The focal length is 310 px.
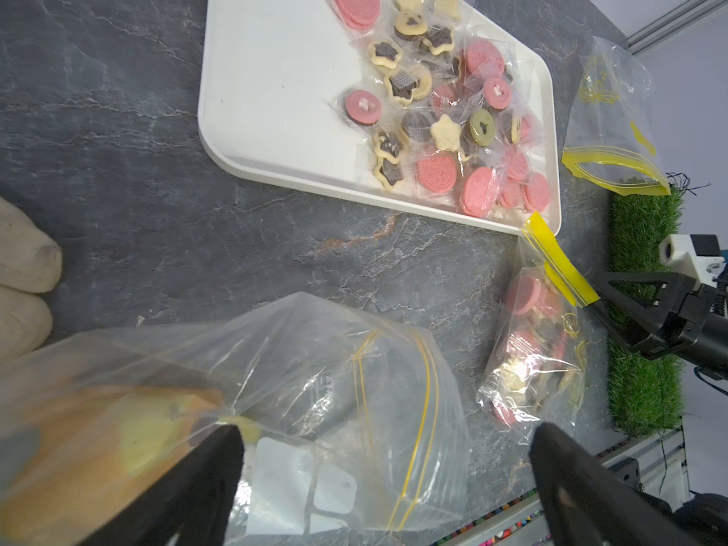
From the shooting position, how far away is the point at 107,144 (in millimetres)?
188

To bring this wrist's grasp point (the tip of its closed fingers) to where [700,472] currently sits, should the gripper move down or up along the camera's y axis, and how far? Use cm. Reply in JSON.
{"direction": "down", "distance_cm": 29.5}

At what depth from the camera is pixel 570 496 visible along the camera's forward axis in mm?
75

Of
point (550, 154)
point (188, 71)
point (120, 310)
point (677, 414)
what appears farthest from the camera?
point (677, 414)

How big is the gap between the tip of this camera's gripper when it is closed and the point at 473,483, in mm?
266

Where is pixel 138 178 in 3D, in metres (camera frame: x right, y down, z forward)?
(-0.137, -0.054, 0.193)

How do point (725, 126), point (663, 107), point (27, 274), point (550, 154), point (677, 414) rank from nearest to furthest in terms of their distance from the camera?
point (27, 274) < point (550, 154) < point (677, 414) < point (725, 126) < point (663, 107)

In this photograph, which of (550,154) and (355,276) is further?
(550,154)

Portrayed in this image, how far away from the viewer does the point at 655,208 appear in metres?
0.428

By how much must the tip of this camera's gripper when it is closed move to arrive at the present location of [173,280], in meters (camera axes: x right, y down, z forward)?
(-0.123, -0.045, 0.101)

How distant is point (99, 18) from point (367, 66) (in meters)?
0.184

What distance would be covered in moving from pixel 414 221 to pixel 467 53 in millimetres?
165

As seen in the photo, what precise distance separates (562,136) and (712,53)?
0.410 metres

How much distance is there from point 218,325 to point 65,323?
0.240ft

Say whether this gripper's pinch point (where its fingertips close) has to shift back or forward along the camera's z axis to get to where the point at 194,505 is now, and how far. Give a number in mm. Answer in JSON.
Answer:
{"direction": "back", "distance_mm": 20}

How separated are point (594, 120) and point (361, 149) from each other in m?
0.385

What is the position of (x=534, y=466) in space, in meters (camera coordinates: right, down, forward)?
(0.053, 0.056, 0.092)

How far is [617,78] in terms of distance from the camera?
437mm

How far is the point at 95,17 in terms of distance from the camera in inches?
7.48

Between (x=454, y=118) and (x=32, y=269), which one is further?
(x=454, y=118)

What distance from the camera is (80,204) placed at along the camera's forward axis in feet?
0.591

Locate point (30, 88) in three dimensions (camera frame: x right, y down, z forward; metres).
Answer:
(-0.180, -0.093, 0.175)

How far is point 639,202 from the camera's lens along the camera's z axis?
439mm

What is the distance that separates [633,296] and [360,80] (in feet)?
1.136

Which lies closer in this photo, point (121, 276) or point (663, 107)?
point (121, 276)

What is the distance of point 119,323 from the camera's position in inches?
7.23

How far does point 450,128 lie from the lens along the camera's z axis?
0.272 m
